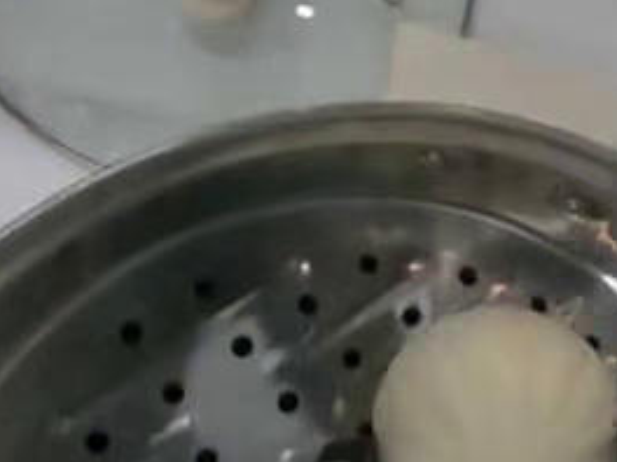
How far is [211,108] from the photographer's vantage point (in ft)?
1.388

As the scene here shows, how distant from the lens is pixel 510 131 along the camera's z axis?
206mm

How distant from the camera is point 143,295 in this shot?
0.251m

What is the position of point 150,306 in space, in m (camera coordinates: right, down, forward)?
(-0.047, 0.024, 0.252)

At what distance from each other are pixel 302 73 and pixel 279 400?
0.737ft

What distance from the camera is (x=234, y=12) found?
421mm

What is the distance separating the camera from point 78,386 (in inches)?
9.70

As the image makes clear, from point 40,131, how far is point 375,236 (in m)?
0.219

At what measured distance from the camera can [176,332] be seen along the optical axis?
25.3cm

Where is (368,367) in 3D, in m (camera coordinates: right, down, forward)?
(0.020, 0.046, 0.257)

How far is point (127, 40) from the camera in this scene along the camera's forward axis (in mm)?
428

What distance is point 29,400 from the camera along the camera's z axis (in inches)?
9.52

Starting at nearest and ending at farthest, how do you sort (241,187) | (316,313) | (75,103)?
(241,187) < (316,313) < (75,103)

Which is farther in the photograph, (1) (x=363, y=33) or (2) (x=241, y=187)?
(1) (x=363, y=33)

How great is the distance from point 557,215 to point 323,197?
2.96 inches

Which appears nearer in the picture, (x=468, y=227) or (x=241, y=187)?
(x=241, y=187)

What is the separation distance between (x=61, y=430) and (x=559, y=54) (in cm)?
34.2

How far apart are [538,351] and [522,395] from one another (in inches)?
0.59

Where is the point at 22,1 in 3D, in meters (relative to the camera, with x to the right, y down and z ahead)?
(-0.140, -0.115, 0.429)

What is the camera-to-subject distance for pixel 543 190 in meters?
0.224

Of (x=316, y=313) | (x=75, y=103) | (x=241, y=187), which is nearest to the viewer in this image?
(x=241, y=187)

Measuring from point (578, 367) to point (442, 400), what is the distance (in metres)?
0.043

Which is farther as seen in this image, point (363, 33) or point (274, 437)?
point (363, 33)
